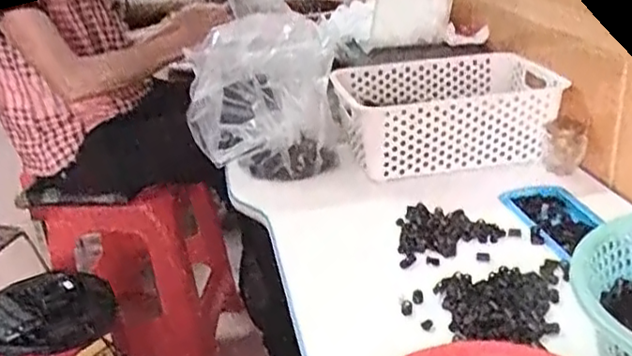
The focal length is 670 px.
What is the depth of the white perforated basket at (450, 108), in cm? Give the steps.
Edge pixels: (340, 108), (572, 84)
Physical size ≈ 34.4 cm
Apparent size = sqrt((572 - 340)^2 + (108 - 84)^2) = 233 px
Distance from the camera = focal length * physical size / apparent size = 670 * 34.4 / 233 = 98.9 cm
